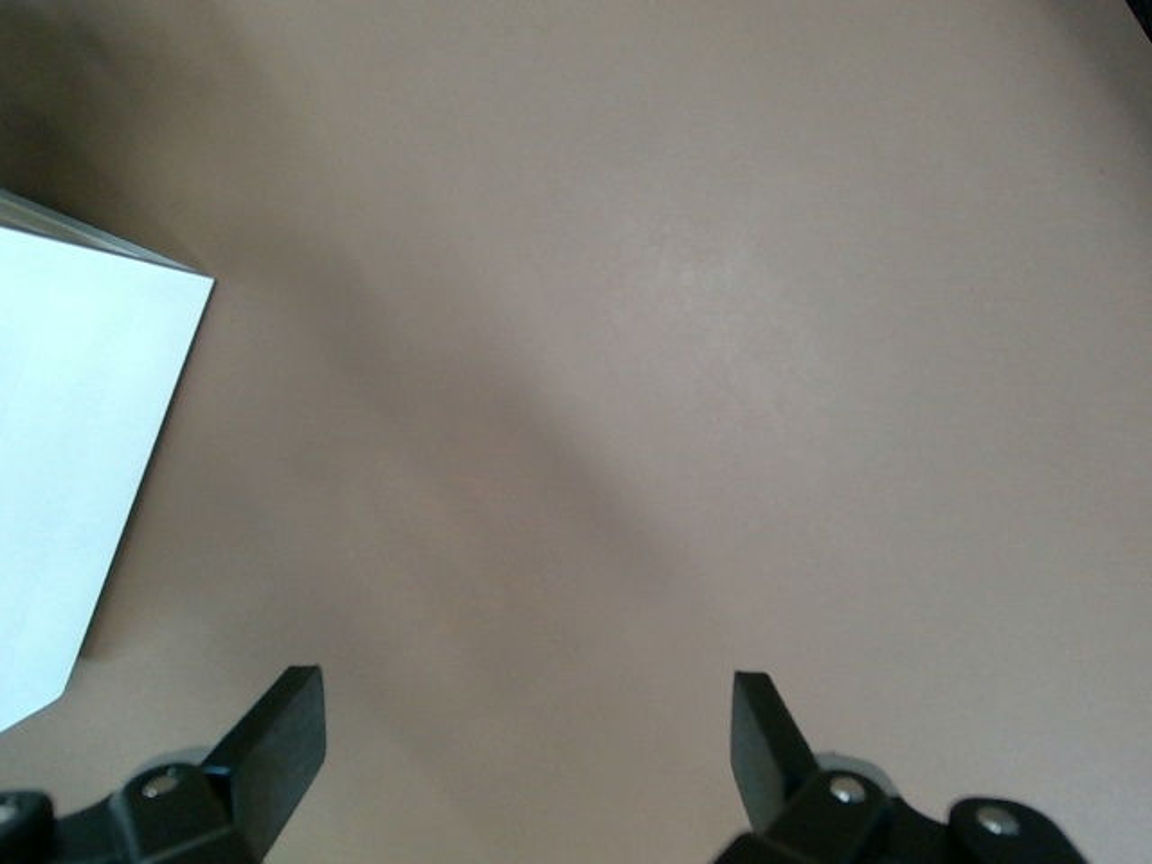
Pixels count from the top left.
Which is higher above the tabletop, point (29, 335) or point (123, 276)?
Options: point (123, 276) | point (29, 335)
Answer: point (29, 335)
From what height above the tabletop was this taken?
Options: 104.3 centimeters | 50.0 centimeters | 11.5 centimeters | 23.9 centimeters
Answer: 50.0 centimeters
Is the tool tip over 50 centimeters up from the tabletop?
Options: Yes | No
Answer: No
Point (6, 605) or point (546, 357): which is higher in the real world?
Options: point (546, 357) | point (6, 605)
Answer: point (6, 605)
